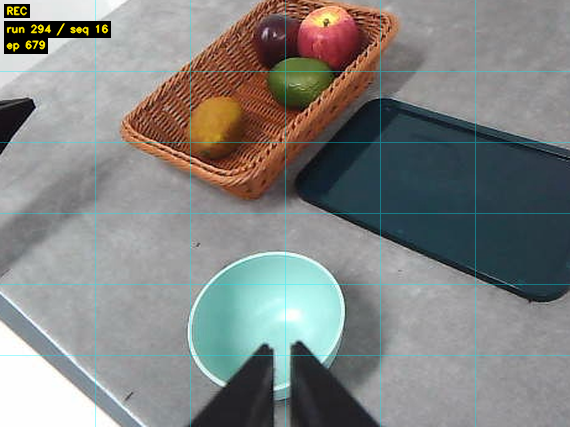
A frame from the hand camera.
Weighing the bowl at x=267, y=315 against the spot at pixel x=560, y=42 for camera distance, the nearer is the bowl at x=267, y=315.
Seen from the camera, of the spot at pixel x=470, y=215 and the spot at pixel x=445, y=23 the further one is the spot at pixel x=445, y=23.
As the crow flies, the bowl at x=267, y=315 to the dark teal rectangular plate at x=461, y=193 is 21.2 centimeters.
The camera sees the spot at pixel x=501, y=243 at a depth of 47.1 centimeters.
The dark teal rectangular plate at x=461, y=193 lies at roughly 51.5 centimeters from the camera.
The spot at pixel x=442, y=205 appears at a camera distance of 51.0 centimeters.
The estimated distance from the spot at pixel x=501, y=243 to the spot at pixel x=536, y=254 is 2.9 centimeters.
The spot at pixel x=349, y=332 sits 45.1 centimeters from the camera.
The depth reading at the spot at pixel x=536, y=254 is 45.7 centimeters.
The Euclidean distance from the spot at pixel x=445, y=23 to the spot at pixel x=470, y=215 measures 31.5 centimeters.
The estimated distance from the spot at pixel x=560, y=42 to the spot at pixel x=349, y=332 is 42.4 centimeters.
